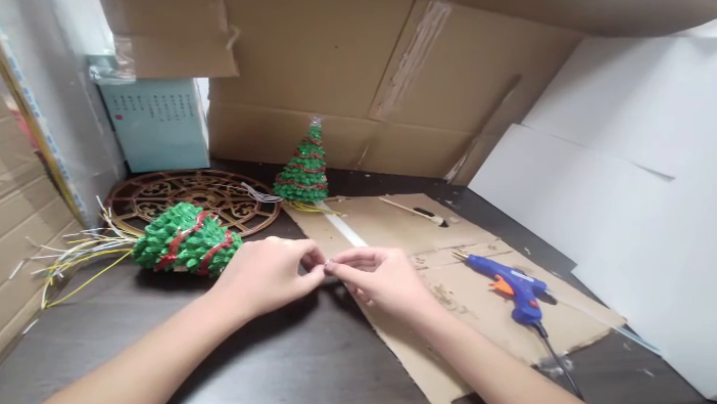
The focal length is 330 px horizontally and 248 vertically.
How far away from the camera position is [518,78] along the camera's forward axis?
0.676m

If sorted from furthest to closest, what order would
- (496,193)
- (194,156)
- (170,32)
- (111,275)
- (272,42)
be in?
(496,193)
(194,156)
(272,42)
(170,32)
(111,275)

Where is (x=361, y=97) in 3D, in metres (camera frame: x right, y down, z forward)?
(0.004, -0.273, 0.636)

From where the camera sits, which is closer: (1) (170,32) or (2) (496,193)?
(1) (170,32)

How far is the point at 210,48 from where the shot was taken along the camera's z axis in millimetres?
456

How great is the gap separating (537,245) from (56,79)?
0.793 metres

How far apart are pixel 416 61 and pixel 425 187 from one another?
1.211 ft

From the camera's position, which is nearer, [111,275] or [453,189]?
[111,275]

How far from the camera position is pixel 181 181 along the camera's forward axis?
546mm

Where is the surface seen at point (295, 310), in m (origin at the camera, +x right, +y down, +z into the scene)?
(-0.071, 0.160, 0.364)

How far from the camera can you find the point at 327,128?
68.8 cm

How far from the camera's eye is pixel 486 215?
72.1 centimetres

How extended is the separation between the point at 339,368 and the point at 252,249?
16.7 centimetres

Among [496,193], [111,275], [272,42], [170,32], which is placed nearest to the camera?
[111,275]

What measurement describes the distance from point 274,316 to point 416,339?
0.152 m

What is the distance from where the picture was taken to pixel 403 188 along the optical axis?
2.602 ft

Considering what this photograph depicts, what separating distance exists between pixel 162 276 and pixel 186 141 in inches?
13.55

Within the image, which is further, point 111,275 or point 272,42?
point 272,42

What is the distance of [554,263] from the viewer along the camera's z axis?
0.604 meters

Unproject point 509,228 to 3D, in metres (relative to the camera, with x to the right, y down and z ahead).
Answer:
(0.288, 0.067, 0.687)

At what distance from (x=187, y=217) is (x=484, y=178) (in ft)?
2.288

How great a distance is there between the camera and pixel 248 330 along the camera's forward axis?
32.8cm

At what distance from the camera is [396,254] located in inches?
15.13
